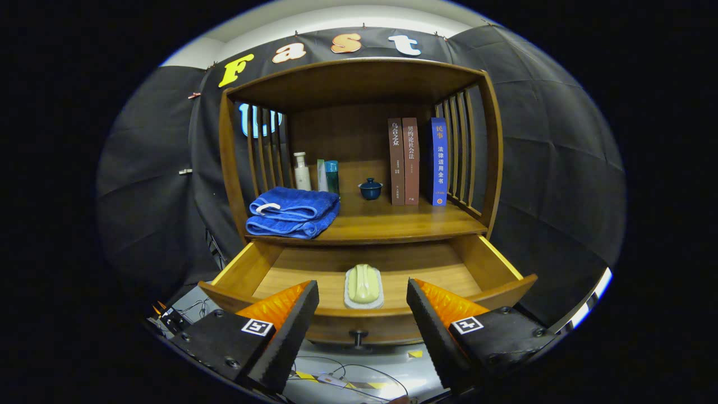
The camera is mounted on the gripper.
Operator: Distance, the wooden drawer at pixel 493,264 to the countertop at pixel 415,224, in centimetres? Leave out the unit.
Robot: 18.7
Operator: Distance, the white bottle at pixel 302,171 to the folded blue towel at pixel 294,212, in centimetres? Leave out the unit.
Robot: 21.7
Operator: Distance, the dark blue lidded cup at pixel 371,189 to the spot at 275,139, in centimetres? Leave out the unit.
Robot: 35.5
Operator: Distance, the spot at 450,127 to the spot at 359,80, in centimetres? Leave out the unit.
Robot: 29.2
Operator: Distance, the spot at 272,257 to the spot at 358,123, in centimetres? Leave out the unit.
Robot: 54.6
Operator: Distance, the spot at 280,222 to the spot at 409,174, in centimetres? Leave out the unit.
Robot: 34.1
